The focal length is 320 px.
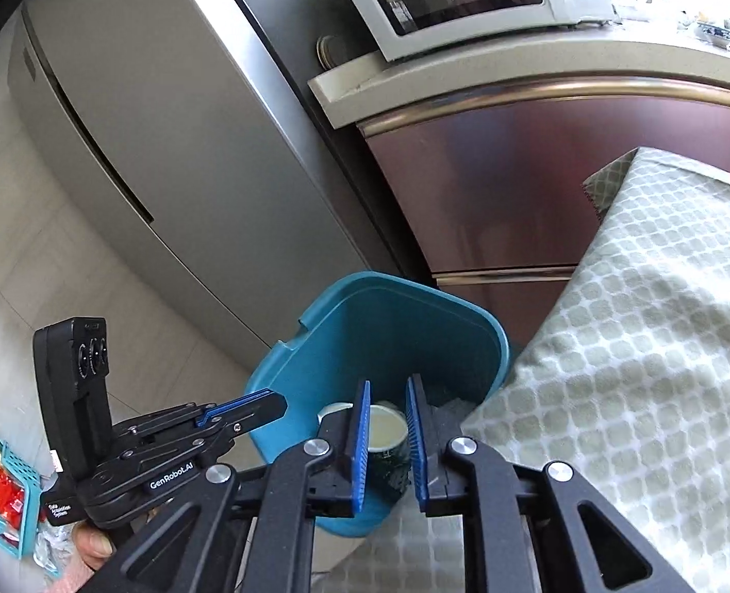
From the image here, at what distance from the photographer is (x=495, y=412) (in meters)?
0.114

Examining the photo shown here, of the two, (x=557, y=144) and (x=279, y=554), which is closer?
(x=279, y=554)

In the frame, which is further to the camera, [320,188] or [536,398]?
[320,188]

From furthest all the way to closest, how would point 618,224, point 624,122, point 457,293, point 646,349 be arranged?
point 457,293 > point 624,122 > point 618,224 > point 646,349

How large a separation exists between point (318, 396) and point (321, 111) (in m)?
0.394

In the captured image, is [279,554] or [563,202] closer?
[279,554]

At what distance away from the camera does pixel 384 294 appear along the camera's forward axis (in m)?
0.292

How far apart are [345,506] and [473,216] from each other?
0.480 meters

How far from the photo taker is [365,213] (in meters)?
0.509

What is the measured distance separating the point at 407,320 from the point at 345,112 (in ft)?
1.014

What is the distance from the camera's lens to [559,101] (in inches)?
10.83

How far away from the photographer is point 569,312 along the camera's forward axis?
0.407ft

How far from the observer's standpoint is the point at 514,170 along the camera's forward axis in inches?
14.97

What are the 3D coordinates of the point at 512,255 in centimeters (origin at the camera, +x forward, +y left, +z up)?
(50.1, -25.2, 7.3)

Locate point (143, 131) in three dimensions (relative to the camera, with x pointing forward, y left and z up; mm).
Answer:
(406, 398, 296)

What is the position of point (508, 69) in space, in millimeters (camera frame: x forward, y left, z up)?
(273, -161, 269)

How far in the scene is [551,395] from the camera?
0.104 meters

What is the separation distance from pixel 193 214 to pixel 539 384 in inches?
25.13

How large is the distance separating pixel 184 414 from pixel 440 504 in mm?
195

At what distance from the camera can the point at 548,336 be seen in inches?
4.84

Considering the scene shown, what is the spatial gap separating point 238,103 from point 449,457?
0.436 metres

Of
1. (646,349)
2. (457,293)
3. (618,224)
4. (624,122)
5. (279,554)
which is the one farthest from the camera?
(457,293)

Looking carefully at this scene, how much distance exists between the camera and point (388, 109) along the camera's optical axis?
1.256ft
